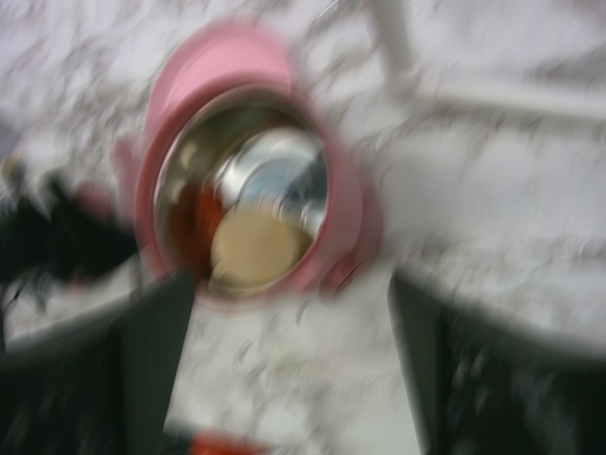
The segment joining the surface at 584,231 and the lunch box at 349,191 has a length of eight inches.
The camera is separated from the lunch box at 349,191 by nine inches.
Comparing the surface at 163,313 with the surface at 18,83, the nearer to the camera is the surface at 163,313.
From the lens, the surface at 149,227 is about ten inches away.
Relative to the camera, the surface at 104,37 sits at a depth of twenty-two inches.
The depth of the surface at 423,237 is thirteen inches.
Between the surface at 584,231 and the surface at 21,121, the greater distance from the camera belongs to the surface at 21,121.
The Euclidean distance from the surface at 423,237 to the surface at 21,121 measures twenty-six inches.
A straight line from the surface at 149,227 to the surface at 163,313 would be six inches long.
